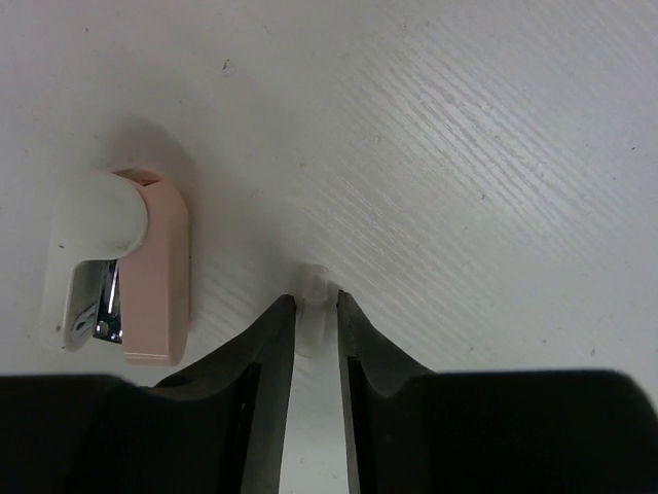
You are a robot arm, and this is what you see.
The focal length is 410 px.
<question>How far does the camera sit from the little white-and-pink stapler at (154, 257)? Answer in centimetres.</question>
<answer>12.2 centimetres, roughly.</answer>
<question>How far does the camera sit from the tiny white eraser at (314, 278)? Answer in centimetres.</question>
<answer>14.9 centimetres, roughly.</answer>
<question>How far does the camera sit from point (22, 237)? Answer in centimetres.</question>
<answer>14.2 centimetres, roughly.</answer>
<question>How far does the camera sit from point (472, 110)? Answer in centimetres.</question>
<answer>13.4 centimetres, roughly.</answer>
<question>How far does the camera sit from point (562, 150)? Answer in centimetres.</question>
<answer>13.9 centimetres, roughly.</answer>
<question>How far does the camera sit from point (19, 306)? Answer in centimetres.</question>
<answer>14.9 centimetres, roughly.</answer>
